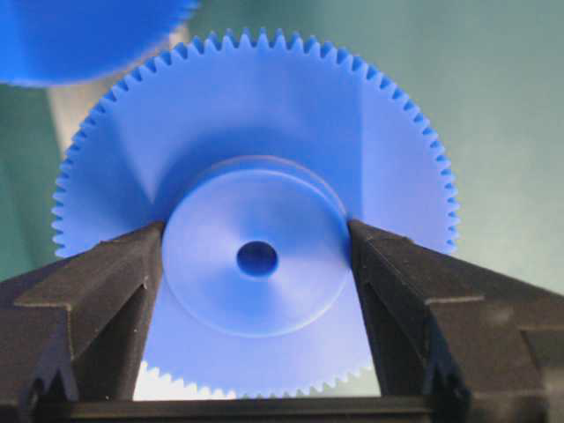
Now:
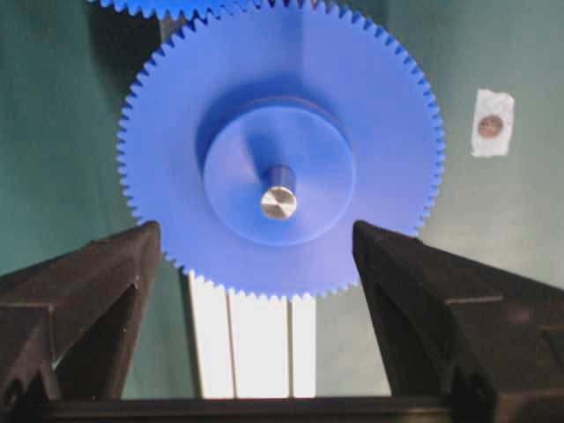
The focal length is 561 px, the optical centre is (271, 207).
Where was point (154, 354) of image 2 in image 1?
hidden
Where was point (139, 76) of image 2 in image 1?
moved
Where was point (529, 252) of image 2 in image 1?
hidden
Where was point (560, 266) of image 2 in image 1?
hidden
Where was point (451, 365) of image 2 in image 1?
on the gripper
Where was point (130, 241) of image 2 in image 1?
on the gripper
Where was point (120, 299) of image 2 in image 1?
on the gripper
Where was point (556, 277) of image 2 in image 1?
hidden
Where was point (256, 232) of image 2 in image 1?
hidden
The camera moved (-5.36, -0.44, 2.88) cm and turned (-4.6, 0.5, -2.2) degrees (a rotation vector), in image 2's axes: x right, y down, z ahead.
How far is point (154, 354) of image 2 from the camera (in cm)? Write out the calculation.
Same point in image 1: hidden, so can't triangulate
Depth by eye ≈ 32.9 cm
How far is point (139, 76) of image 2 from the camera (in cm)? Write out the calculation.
Same point in image 1: it moved, so can't triangulate
Depth by eye ≈ 20.0 cm
